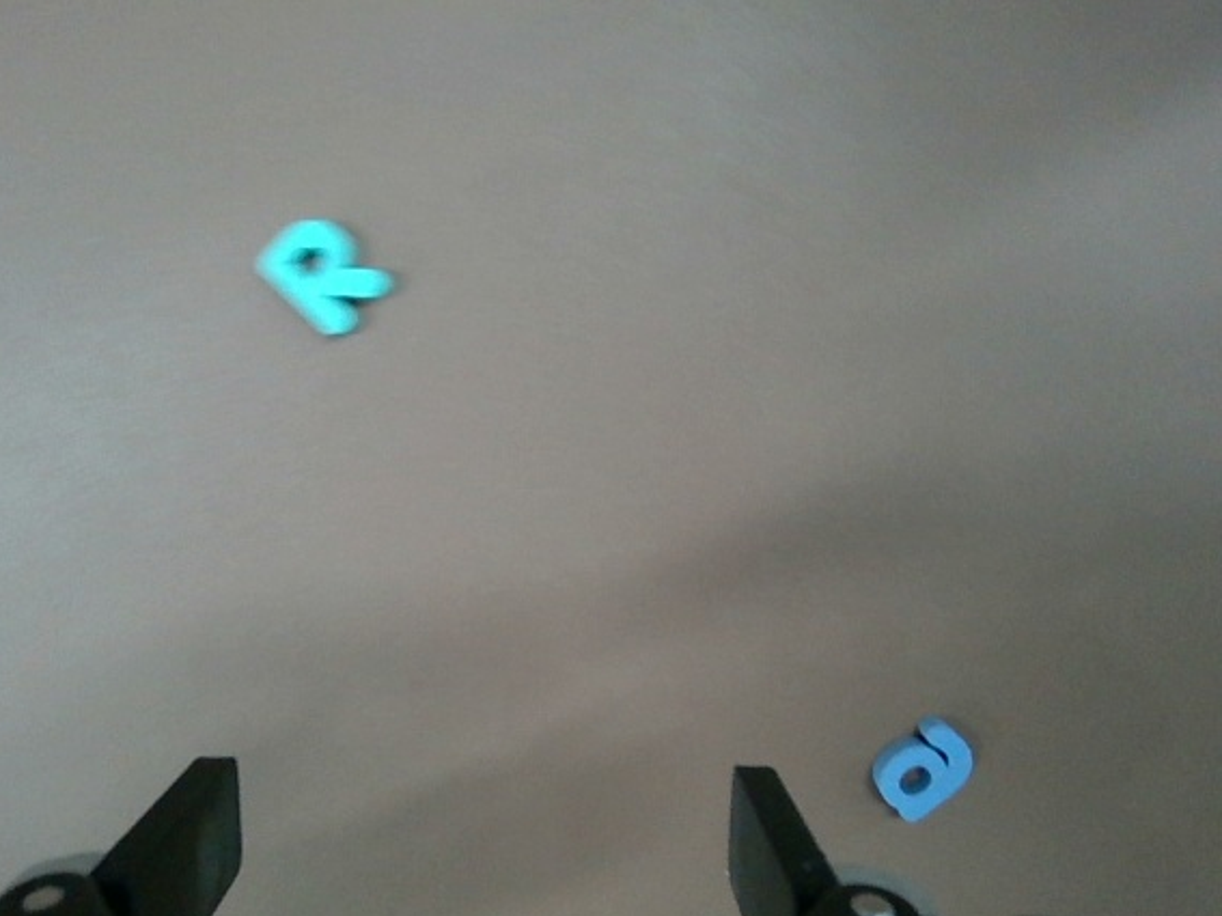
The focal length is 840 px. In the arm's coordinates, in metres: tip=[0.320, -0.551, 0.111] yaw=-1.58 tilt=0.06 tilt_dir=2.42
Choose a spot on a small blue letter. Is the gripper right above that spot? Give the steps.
Small blue letter: at (919, 772)
Going straight down, the gripper lands at: (523, 624)
Gap right in the image ≈ 0.134 m
Gap up in the image ≈ -0.053 m
Image right, in the arm's axes = (cos(yaw), sin(yaw)) = (cos(-1.58), sin(-1.58)) = (-0.009, -1.000)
Image up, in the arm's axes = (-sin(yaw), cos(yaw)) = (1.000, -0.009)
Move = gap right × image right + gap up × image up = 0.134 × (-0.009, -1.000) + (-0.053) × (1.000, -0.009) = (-0.054, -0.134) m
Goal = tip + move = (0.320, -0.551) + (-0.054, -0.134) = (0.266, -0.685) m
Length of the move = √((-0.054)² + (-0.134)²) = 0.144 m
Lined up (within 0.02 m)? 0.144 ≥ 0.02, so no
